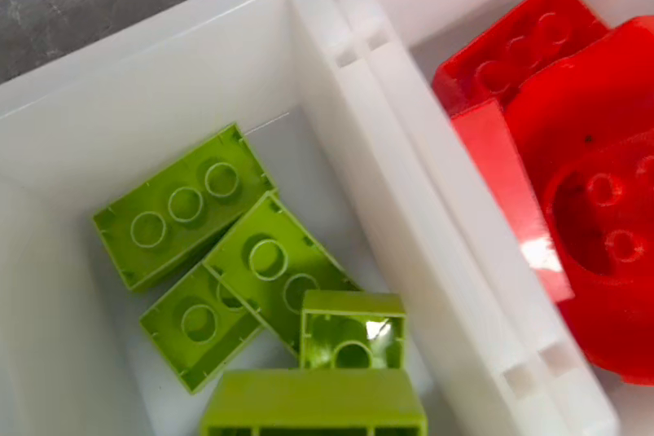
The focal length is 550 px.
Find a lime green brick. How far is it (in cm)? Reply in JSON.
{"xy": [350, 324], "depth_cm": 16.8}
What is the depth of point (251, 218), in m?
0.19
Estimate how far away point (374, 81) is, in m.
0.15
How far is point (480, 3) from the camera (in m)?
0.23
